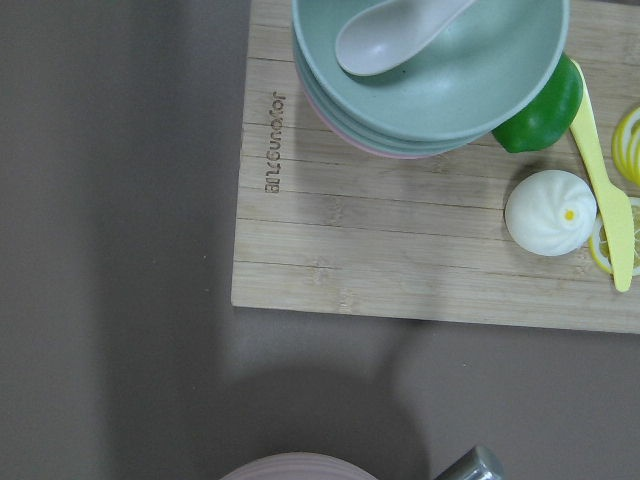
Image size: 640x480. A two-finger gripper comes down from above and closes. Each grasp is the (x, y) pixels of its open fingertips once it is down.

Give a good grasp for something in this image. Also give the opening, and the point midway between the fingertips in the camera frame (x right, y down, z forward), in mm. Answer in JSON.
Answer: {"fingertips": [[539, 269], [548, 156]], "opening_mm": 81, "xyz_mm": [159, -18, 329]}

